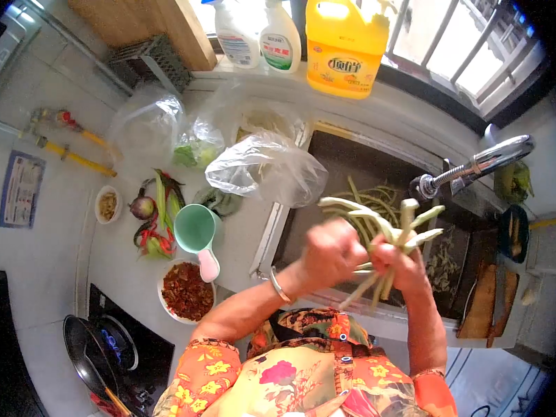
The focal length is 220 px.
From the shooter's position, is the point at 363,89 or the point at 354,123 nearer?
the point at 363,89

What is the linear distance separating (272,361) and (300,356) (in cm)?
3.7

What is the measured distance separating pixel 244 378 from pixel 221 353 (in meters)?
0.058

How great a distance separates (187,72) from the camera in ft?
1.558

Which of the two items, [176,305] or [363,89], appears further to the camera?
[176,305]

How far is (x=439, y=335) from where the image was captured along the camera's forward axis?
224 mm

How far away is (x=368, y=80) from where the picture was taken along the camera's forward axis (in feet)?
1.145

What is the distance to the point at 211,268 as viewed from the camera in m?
0.369

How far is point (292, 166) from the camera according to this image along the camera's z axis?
0.380 metres

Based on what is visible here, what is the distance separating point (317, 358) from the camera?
8.87 inches

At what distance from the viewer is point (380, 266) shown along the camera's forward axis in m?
0.252

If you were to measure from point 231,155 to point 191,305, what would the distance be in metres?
0.384

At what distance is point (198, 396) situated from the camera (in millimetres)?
149

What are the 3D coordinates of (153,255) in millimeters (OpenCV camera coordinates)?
(-337, 125, 506)

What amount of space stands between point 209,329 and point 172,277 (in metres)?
0.270

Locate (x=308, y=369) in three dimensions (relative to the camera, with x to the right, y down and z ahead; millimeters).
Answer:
(41, 192, 203)

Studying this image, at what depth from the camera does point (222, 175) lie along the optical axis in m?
0.382

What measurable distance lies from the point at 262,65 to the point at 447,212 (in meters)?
0.751

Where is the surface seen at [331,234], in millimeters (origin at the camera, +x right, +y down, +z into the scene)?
(64, 31, 249)

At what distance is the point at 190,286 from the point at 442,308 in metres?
0.814
